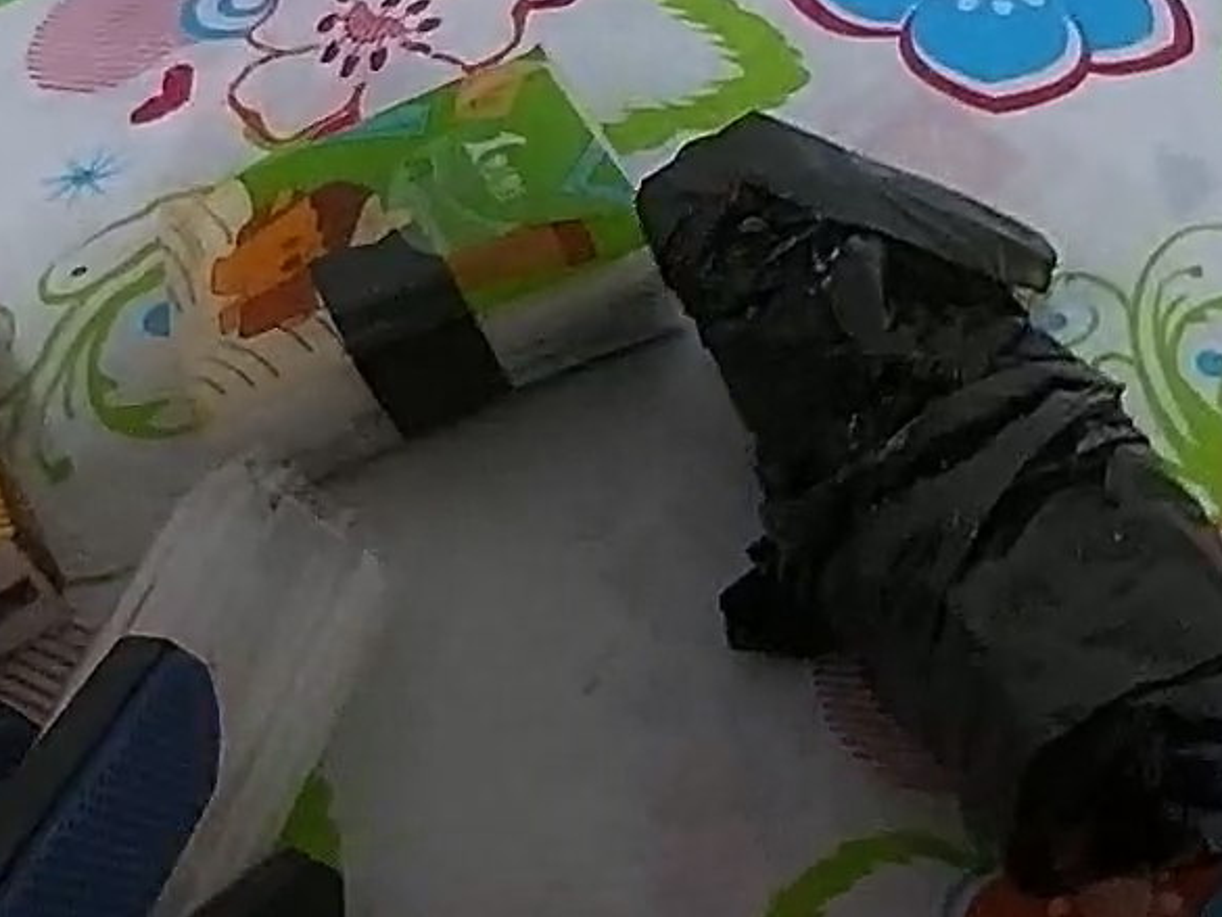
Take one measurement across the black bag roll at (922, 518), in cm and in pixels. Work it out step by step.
Physical span ≈ 5.5 cm
Endpoints: (733, 632), (1122, 399)
Span in the image = √((1122 - 733)² + (632 - 399)²) = 453 px
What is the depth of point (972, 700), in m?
0.122
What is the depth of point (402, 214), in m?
0.183
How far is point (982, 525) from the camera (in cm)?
13.4
